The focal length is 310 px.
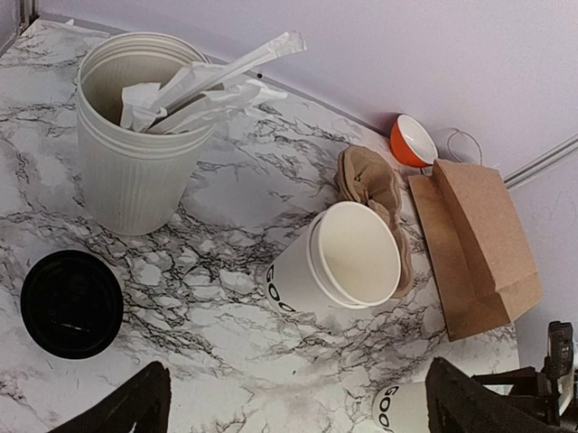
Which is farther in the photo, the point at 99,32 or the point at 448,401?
the point at 99,32

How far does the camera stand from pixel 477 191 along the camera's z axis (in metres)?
0.49

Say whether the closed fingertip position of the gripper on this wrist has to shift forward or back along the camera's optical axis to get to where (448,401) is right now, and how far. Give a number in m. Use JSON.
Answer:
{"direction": "back", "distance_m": 0.018}

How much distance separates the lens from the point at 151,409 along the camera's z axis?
79 millimetres

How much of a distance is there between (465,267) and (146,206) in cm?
47.6

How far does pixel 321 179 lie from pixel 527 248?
1.572ft

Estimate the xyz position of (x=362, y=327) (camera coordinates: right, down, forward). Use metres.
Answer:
(0.087, 0.134, 0.368)

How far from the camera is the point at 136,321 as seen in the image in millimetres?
241

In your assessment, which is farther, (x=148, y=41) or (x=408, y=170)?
(x=408, y=170)

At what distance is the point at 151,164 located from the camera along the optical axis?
17.7 cm

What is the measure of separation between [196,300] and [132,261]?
73 mm

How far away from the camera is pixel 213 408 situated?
242mm

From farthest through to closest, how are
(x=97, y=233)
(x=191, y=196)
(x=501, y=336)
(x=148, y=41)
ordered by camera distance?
(x=501, y=336)
(x=191, y=196)
(x=97, y=233)
(x=148, y=41)

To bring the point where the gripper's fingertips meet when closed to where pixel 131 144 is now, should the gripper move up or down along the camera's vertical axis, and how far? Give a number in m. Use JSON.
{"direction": "up", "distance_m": 0.098}

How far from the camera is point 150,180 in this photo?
19.4 cm

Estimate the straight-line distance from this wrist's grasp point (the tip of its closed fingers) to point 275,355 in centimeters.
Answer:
22.1

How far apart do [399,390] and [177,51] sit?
410 millimetres

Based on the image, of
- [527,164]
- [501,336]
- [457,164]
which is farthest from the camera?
[527,164]

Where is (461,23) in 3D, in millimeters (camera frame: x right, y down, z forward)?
(276, -328, 378)

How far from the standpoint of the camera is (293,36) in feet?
0.50

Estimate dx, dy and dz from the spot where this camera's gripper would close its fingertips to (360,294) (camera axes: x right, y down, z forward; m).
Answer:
(0.054, 0.007, 0.152)

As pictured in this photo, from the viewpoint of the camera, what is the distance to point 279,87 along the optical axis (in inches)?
19.31

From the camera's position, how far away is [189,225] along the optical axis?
1.005 ft

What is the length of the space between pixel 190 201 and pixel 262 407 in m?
0.23

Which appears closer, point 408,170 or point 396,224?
point 396,224

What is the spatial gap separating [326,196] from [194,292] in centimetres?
23.0

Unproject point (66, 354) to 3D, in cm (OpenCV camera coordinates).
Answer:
(-18.0, 10.4, 17.9)
